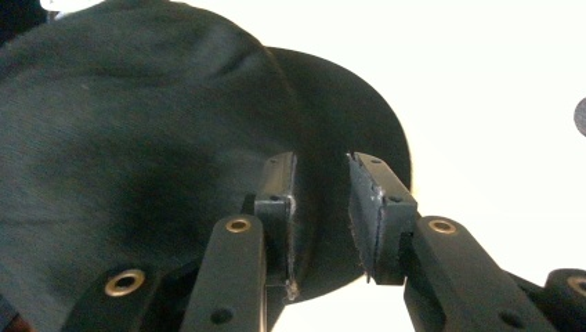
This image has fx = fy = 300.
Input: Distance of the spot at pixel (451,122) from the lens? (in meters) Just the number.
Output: 0.300
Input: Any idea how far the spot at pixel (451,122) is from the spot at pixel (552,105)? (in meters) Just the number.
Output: 0.089
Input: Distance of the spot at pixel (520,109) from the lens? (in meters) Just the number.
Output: 0.287
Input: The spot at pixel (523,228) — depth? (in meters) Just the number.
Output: 0.275
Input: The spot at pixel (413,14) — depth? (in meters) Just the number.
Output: 0.318
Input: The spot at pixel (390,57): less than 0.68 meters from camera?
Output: yes
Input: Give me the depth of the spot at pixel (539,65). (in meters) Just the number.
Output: 0.287
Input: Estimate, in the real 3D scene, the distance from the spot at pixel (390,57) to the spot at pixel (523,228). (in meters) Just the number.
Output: 0.210
